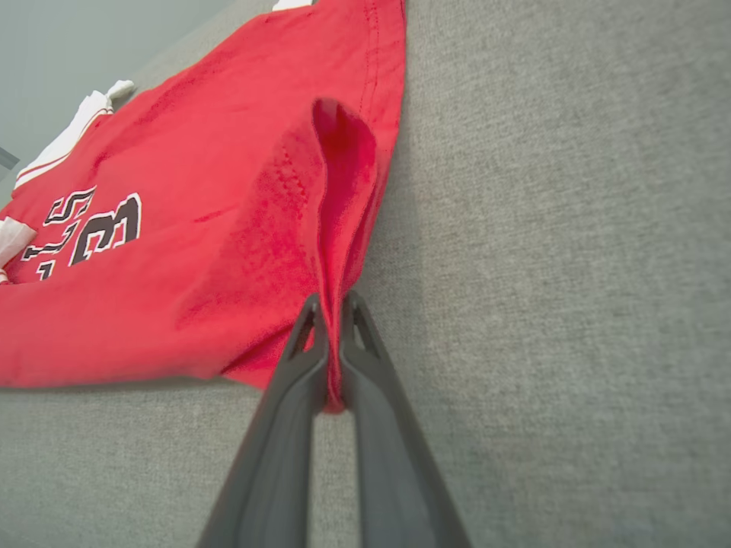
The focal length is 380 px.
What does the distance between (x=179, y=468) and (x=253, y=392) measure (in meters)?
0.05

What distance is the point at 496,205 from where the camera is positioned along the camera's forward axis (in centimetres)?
11.9

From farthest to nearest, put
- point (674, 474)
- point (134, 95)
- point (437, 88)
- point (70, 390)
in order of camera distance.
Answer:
1. point (134, 95)
2. point (70, 390)
3. point (437, 88)
4. point (674, 474)

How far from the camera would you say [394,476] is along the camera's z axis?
5.8cm

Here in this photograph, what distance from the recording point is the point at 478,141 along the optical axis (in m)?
0.13

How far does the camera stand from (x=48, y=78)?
690 millimetres

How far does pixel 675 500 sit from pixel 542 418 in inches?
1.12

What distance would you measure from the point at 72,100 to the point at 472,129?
965 mm

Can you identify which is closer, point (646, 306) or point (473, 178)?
point (646, 306)

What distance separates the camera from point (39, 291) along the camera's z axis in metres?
0.19

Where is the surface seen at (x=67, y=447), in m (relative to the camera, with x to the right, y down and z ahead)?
(-0.151, 0.089, 0.172)

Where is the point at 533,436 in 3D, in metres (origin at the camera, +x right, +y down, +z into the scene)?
(0.041, 0.040, 0.097)

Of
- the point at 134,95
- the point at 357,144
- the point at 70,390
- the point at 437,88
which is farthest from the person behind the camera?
the point at 134,95

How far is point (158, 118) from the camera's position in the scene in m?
0.23

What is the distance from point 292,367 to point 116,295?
0.14 metres

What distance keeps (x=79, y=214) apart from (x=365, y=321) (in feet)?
0.79

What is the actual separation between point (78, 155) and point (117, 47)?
0.56 meters

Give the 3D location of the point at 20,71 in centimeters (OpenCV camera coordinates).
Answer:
(-71.2, -42.2, 67.5)

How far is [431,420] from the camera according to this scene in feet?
0.35

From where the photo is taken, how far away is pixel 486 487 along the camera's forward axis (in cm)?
9.8

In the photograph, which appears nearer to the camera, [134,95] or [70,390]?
[70,390]

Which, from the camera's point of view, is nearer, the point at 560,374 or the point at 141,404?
the point at 560,374

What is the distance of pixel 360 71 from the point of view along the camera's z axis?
0.17 metres
